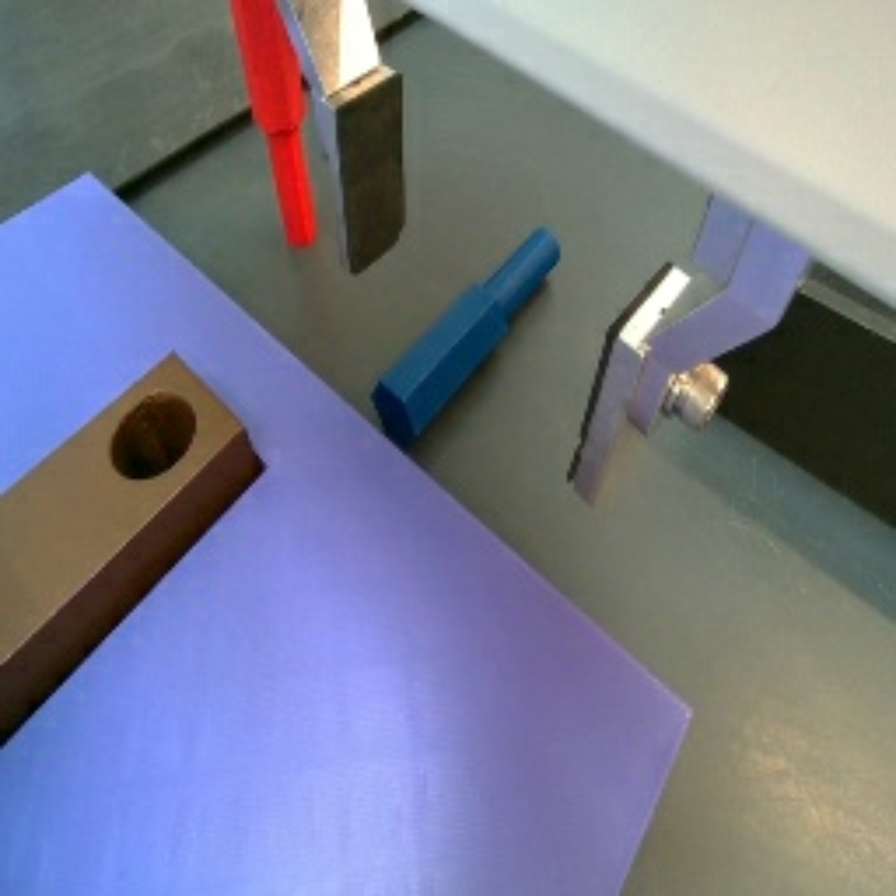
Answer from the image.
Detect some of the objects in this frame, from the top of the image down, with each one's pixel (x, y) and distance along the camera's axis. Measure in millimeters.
- red peg: [271, 68]; 214 mm
- blue peg: [474, 327]; 208 mm
- brown block with hole: [110, 512]; 115 mm
- purple board: [348, 684]; 108 mm

